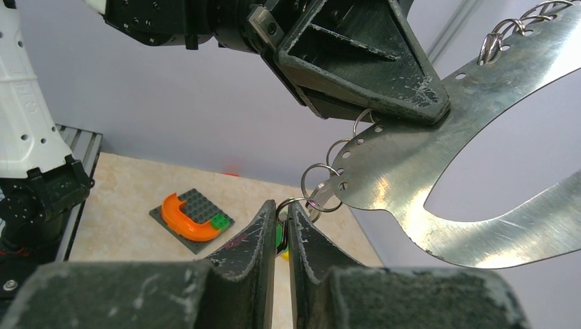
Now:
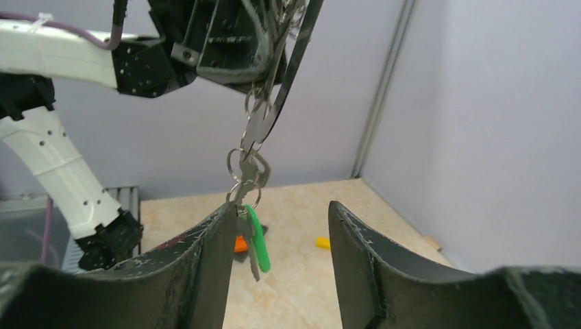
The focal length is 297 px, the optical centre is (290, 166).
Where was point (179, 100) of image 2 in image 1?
[179, 54]
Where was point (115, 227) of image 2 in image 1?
[56, 176]
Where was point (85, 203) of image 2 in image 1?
[24, 137]
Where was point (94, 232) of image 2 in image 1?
[25, 175]
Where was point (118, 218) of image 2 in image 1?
[63, 167]
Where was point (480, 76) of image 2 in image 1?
[498, 131]
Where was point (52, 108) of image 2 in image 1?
[13, 6]
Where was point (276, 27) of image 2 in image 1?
moved
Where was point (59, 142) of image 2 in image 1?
[10, 50]
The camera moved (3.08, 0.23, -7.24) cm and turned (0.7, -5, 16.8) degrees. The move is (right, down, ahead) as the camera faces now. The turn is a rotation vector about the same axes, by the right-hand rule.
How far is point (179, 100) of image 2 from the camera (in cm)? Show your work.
Match in image 1: (179, 54)
Lens distortion: small
Without the rotation = (179, 54) rotated by (-0.7, 5, -16.8) degrees = (182, 93)
Parallax in y = 93 - 100 = -7 px, too small to triangulate
Estimated depth ≈ 73.0 cm
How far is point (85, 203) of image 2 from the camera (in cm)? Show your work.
Match in image 1: (24, 137)
Lens distortion: small
Without the rotation = (24, 137) rotated by (-0.7, 5, -16.8) degrees = (70, 212)
Parallax in x = 70 - 85 = -15 px
Pixels from centre = 70 - 290 = -220 px
Depth = (focal length * move right - pixels from centre * move ahead) / parallax = (297 * 3.08 - (-220) * (-7.24)) / (-15) = (914.76 - 1592.8) / (-15) = -678.04 / (-15) = 45.2 cm
